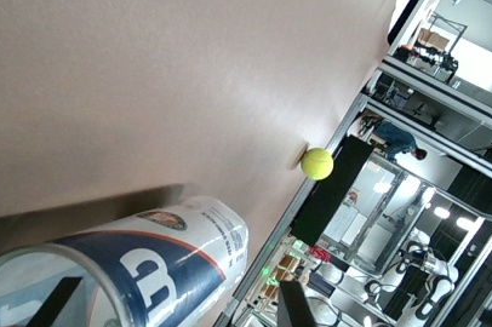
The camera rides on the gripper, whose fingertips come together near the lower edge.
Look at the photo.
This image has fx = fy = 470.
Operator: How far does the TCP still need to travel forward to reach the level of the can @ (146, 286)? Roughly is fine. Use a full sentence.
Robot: Measured along the approach axis, the fingertips are short of the can @ (146, 286) by 0.03m.
